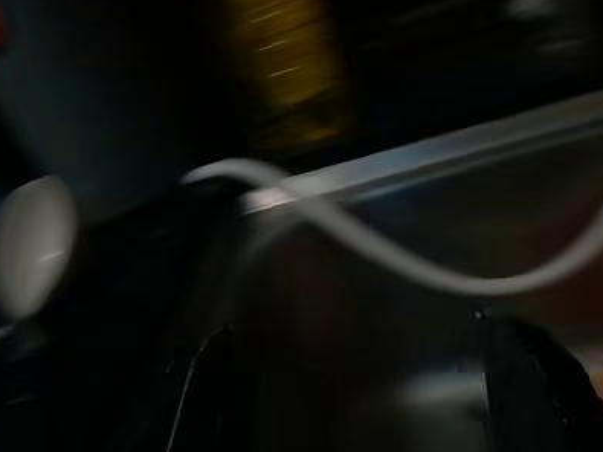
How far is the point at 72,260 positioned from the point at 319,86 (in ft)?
0.70

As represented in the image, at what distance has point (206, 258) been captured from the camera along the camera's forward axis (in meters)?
0.41

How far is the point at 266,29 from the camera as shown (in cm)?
45.2

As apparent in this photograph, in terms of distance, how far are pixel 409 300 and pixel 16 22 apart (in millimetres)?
321

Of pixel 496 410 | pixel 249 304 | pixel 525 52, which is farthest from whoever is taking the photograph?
pixel 525 52

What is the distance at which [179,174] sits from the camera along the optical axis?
472 mm

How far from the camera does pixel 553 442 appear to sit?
0.245 ft

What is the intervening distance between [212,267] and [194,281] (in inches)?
0.85

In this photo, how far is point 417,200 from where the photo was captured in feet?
1.40

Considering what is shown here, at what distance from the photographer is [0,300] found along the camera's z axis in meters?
0.38

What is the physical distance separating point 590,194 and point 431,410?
20.3 cm

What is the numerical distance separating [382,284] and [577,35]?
0.714 ft

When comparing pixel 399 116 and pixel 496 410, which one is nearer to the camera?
pixel 496 410

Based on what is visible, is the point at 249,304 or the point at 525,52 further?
the point at 525,52

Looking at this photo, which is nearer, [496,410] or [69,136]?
[496,410]

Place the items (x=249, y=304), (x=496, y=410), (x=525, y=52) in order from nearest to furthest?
(x=496, y=410) → (x=249, y=304) → (x=525, y=52)

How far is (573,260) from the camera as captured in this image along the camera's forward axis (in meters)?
0.40

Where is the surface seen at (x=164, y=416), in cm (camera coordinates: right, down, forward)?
(-1.7, 2.4, 7.7)

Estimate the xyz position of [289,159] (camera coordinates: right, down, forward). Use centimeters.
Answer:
(-0.9, -5.0, 46.5)

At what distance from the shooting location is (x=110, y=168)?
0.44 meters

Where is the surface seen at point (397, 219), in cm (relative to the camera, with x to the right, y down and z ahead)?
(6.7, -0.5, 43.4)

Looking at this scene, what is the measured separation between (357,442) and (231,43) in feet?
1.02

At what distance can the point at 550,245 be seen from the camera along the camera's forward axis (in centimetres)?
42.9
